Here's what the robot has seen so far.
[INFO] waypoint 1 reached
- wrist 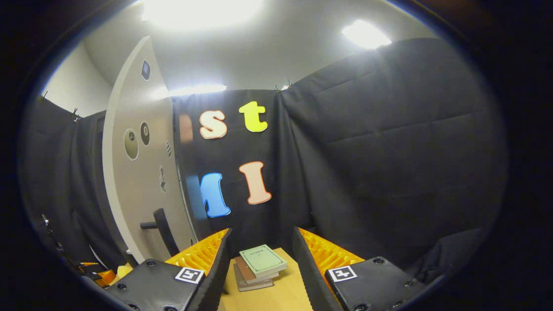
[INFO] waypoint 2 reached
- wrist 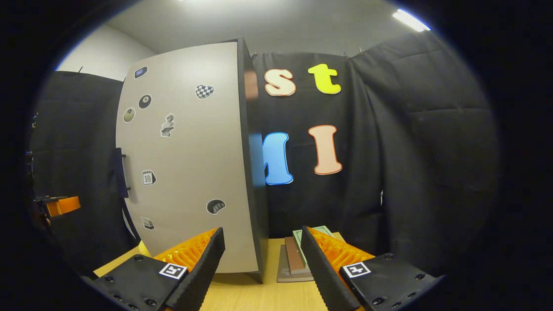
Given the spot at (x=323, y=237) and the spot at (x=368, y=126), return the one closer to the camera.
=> The spot at (x=323, y=237).
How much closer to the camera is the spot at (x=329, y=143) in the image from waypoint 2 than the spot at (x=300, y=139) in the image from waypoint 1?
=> 17.3 cm.
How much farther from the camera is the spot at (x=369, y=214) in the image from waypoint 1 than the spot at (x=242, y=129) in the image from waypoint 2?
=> 31.5 cm.
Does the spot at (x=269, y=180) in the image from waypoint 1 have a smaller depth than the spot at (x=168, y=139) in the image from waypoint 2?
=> Nope.
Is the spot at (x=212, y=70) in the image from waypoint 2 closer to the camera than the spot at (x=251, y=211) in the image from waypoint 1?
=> Yep.
